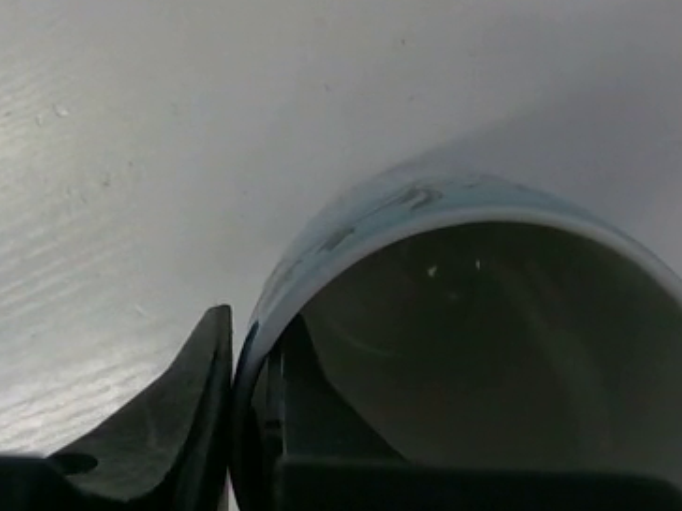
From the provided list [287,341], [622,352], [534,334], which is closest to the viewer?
[287,341]

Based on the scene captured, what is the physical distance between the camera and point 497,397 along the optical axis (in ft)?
0.624

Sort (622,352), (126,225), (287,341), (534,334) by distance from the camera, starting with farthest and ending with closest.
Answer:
(126,225)
(534,334)
(622,352)
(287,341)

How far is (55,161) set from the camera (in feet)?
0.675

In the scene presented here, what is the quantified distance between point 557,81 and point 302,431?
0.559ft

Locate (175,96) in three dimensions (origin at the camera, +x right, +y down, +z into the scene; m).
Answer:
(-0.048, -0.046, 0.208)

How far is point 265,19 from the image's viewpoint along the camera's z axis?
8.16 inches

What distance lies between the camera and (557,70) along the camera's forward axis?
0.223 m

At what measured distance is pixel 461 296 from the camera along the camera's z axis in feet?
0.675

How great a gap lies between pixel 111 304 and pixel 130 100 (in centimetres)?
6.1

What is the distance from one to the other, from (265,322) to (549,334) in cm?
9.2

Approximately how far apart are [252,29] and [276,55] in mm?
10

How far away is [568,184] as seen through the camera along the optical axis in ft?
0.754

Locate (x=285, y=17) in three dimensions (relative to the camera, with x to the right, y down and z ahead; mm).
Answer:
(-16, -68, 208)

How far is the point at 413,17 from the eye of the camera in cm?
21.3

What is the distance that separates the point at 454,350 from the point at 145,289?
9.1cm

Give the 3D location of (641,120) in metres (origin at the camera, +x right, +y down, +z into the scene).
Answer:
(0.091, -0.041, 0.230)

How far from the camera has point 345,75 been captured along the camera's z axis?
0.701 feet

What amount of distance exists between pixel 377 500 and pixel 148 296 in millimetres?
193

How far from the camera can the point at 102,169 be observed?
20.8 centimetres

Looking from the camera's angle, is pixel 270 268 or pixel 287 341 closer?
pixel 287 341

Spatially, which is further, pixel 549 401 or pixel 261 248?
pixel 261 248
